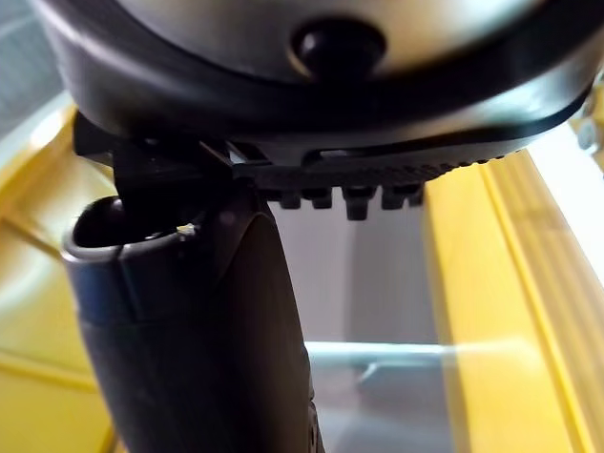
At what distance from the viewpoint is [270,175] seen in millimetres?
74

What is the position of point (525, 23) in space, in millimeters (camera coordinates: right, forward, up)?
(36, 46, 33)

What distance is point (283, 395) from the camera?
7.2cm

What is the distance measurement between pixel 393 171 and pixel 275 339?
0.167ft

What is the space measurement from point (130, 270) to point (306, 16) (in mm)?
49

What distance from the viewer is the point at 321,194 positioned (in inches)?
3.77

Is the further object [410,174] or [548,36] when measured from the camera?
[410,174]

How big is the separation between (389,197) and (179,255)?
0.240ft

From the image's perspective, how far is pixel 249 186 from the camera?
0.073m

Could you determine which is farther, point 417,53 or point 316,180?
point 316,180

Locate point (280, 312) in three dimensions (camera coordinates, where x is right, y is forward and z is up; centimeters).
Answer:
(-0.6, 7.3, -2.2)

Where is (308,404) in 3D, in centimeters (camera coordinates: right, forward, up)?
(0.2, 8.8, -5.5)

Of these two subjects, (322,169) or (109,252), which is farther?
(322,169)

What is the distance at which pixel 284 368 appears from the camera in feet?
0.240

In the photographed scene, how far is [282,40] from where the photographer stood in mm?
45

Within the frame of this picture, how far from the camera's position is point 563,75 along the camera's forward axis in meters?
0.052

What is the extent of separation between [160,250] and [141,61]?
3.1 centimetres

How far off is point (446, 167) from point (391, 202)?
0.115ft

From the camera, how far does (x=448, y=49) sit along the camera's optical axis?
47 mm

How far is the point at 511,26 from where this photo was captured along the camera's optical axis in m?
0.046

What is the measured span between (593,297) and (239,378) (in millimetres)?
210
